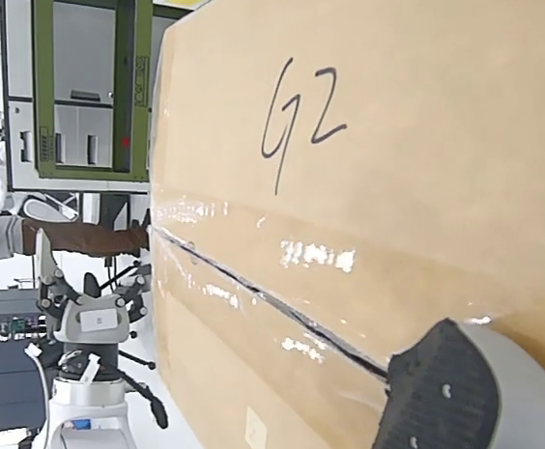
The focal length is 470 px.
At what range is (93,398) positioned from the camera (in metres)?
0.411

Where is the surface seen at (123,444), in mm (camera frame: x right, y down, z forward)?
(-150, 219, 416)

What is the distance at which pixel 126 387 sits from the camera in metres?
0.448

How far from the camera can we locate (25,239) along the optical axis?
243.4 cm

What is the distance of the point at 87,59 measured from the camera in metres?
1.751

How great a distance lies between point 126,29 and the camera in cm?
164.4

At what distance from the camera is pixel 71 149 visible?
1822 mm

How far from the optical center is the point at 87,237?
267.3 cm

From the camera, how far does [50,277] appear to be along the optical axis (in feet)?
1.469

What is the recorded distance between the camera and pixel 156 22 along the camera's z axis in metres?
1.849
